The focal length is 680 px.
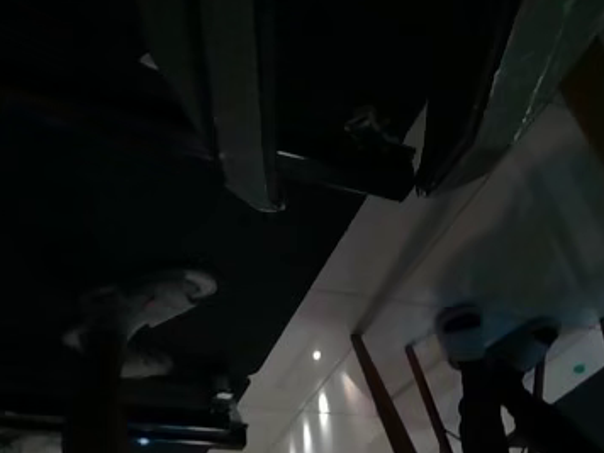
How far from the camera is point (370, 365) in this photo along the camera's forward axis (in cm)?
162.2

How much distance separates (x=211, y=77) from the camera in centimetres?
7.6

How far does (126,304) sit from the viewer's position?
1.372 m

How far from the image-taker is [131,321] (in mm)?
1396

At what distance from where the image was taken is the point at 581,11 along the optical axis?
70 mm

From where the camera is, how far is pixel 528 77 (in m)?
0.076

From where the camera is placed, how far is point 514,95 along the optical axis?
0.079 m
